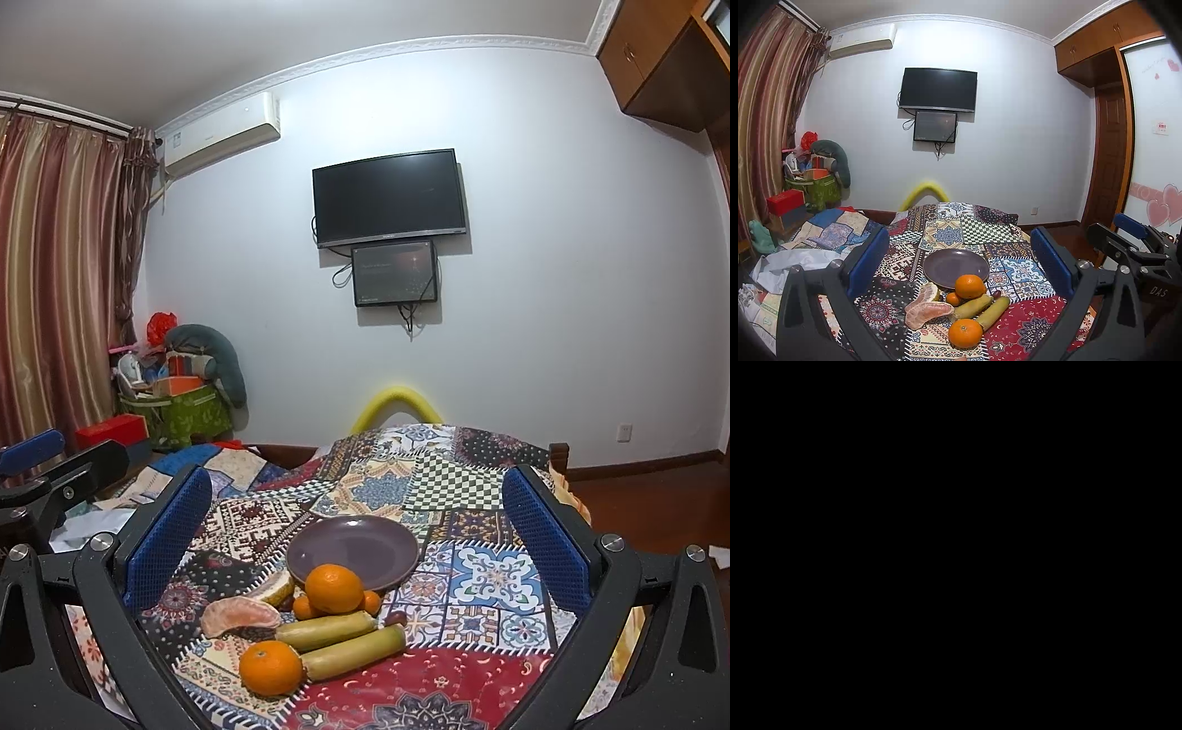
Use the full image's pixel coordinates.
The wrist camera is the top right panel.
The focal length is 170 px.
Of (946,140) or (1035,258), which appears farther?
(946,140)

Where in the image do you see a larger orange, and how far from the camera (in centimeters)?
(970, 286), 31.6 centimeters

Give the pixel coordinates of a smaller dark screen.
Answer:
[935, 130]

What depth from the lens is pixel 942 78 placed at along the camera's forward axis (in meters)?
1.425

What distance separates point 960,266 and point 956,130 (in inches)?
53.48

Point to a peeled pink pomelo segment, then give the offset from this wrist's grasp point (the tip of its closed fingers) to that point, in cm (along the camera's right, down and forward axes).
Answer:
[927,309], offset (-6.6, 22.4, 12.9)

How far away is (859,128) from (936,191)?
1.049 metres

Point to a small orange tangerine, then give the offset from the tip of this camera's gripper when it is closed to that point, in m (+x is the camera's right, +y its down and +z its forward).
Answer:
[953,299], offset (-0.016, 0.239, 0.188)

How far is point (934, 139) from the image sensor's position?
60.31 inches

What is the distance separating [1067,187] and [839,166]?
2.655m

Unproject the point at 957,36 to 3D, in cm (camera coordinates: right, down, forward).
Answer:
(-3.3, -155.5, 139.4)

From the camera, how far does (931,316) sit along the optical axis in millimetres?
250

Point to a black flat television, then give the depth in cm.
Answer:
[938, 90], 144.6 cm

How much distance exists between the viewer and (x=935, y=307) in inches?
10.55

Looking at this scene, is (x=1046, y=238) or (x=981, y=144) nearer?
(x=1046, y=238)

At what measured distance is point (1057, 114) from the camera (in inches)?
66.54

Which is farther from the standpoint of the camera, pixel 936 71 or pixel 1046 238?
pixel 936 71

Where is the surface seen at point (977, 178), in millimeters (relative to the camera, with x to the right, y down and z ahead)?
(170, -6, 1734)

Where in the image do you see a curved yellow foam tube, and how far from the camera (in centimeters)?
[926, 185], 165.8 centimeters

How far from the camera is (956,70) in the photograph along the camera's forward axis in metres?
1.423

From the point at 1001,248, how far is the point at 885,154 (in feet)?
4.638

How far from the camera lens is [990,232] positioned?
713 mm

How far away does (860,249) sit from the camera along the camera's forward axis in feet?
0.242
